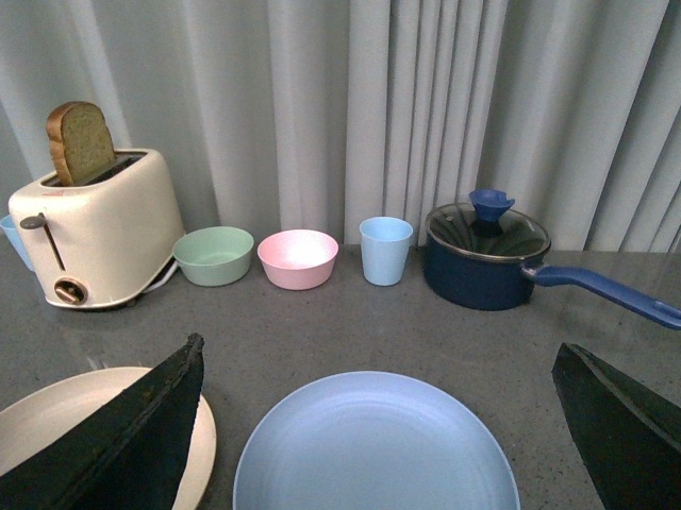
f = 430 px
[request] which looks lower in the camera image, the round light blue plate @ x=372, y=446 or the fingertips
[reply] the round light blue plate @ x=372, y=446
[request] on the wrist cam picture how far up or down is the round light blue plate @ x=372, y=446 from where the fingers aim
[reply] down: 26.8 cm
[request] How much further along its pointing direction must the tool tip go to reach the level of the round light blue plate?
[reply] 17.0 cm
